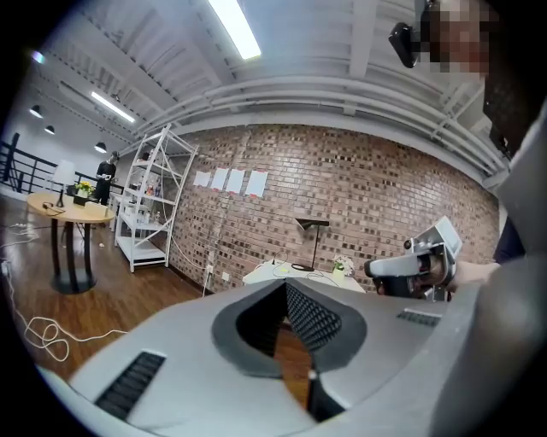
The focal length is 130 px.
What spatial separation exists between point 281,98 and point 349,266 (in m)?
1.973

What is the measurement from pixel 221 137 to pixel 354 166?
1825 millimetres

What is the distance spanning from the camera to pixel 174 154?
1799 millimetres

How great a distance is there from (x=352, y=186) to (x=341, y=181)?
0.123 metres

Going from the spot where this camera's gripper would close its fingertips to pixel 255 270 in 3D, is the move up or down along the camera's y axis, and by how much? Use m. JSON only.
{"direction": "down", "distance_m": 0.317}

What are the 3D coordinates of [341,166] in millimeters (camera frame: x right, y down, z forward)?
(616, -496, 1238)

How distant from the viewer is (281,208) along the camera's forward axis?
1.299 metres

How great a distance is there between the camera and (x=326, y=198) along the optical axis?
122.3cm

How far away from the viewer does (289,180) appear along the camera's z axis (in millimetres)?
1329

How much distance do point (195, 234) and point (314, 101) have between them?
7.081 ft

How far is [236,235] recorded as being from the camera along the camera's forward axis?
4.440ft

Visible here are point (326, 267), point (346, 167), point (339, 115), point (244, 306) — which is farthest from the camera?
point (339, 115)

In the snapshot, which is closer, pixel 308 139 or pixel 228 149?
pixel 308 139

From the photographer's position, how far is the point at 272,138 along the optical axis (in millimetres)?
1460

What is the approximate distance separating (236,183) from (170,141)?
3.975 feet

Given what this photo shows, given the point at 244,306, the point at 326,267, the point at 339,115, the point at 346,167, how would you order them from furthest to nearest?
the point at 339,115 → the point at 346,167 → the point at 326,267 → the point at 244,306

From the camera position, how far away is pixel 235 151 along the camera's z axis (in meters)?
1.545

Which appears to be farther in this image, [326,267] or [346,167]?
[346,167]

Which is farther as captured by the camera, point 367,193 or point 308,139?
point 308,139

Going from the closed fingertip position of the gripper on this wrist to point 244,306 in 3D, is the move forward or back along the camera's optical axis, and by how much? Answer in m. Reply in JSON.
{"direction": "back", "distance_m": 0.047}

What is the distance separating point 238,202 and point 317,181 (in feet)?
2.889

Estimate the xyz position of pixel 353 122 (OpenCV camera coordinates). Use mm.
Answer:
(879, -1141, 1282)

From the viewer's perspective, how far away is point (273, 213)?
130.8 cm

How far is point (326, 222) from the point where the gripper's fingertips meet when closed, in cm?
106.6

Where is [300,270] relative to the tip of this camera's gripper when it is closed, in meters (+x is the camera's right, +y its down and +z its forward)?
(0.144, 0.419, 0.922)

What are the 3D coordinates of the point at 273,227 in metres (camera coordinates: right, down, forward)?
(-0.083, 0.133, 1.284)

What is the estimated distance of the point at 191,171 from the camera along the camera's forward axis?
167.3cm
